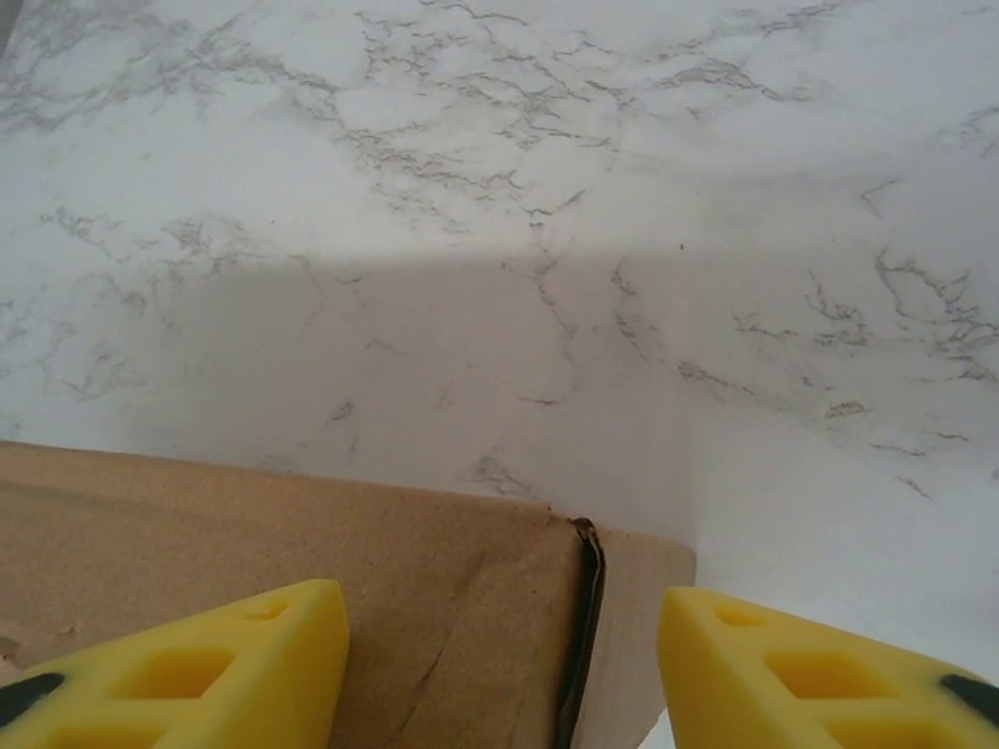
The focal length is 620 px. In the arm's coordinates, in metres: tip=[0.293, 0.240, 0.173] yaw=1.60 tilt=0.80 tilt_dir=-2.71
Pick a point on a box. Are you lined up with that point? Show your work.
Box: pixel (504, 615)
Going straight down, the gripper lands at: (503, 616)
Gap right in the picture ≈ 0.002 m
Gap up in the picture ≈ 0.000 m
Picture right, in the arm's axes = (cos(yaw), sin(yaw)) = (cos(1.60), sin(1.60)) = (-0.029, 1.000)
Picture up, in the arm's axes = (-sin(yaw), cos(yaw)) = (-1.000, -0.029)
Move = gap right × picture right + gap up × picture up = 0.002 × (-0.029, 1.000) + 0.000 × (-1.000, -0.029) = (0.000, 0.002) m
Goal = tip + move = (0.293, 0.240) + (0.000, 0.002) = (0.293, 0.242) m
Length of the move = √(0.000² + 0.002²) = 0.002 m
Lined up (within 0.02 m)? 0.002 < 0.02, so yes
